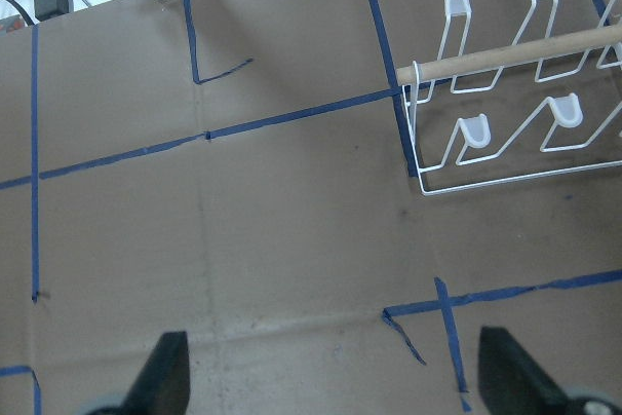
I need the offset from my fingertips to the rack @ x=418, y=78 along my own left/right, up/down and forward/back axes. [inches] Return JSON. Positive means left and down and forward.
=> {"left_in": -3.2, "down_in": -4.1, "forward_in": 8.6}
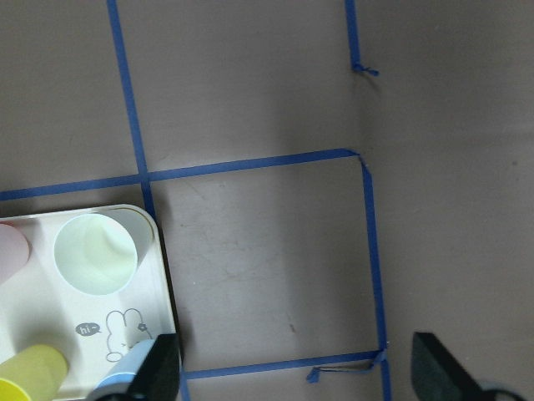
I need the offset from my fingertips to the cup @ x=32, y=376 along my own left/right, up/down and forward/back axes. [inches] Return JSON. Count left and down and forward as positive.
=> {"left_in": 10.0, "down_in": 5.6, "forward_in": 8.3}
